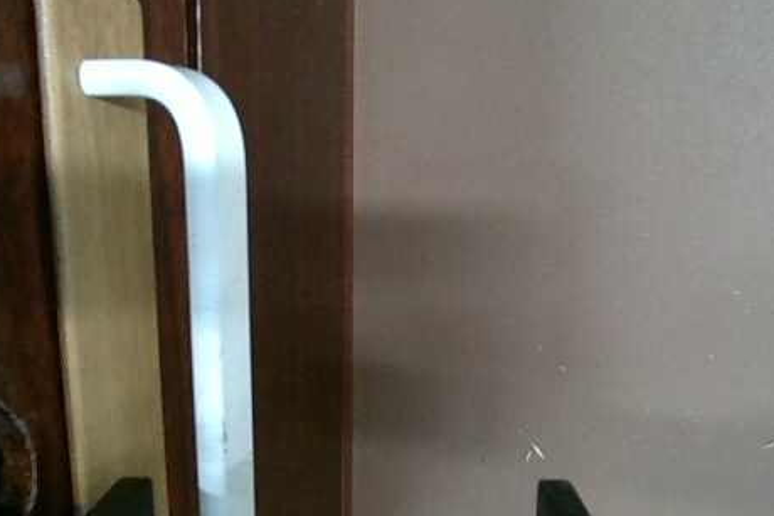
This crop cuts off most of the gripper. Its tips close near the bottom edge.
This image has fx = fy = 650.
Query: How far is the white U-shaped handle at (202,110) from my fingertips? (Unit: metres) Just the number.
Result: 0.10
